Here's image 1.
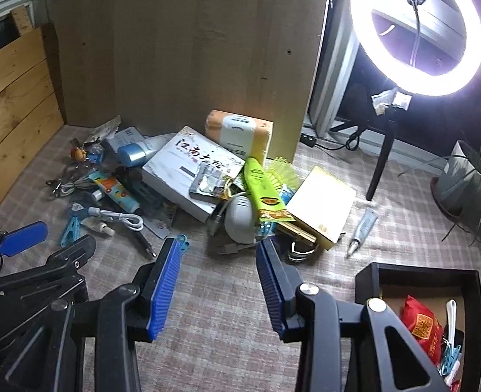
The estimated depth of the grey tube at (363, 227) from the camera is 15 inches.
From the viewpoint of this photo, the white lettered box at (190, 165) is 14 inches away.
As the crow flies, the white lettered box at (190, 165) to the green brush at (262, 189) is 4 inches.
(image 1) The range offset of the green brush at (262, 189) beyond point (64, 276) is 9 inches.
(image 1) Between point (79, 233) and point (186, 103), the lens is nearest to point (79, 233).
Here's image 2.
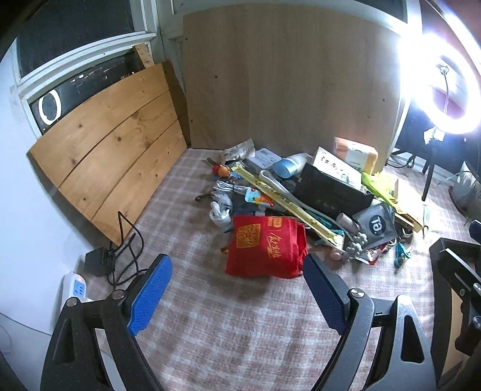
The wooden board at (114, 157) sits 12 inches from the camera.
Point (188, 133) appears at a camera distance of 19 inches.
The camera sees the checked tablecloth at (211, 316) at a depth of 9 inches.
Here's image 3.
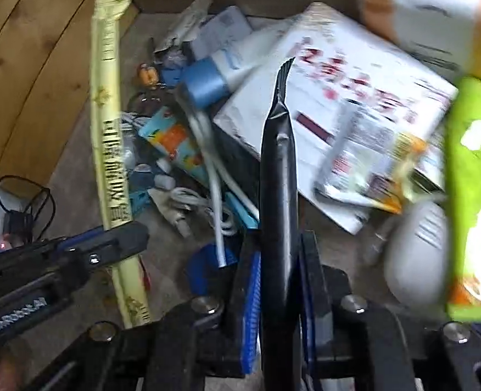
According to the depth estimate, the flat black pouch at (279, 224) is 4 inches from the camera.
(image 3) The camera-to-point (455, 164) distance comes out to 6 inches.
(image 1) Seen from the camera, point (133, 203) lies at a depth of 13 inches.
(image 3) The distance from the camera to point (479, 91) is 7 inches.
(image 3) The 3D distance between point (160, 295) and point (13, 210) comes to 12 inches.
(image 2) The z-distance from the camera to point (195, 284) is 11 inches.
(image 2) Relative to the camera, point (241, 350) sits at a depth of 8 inches.
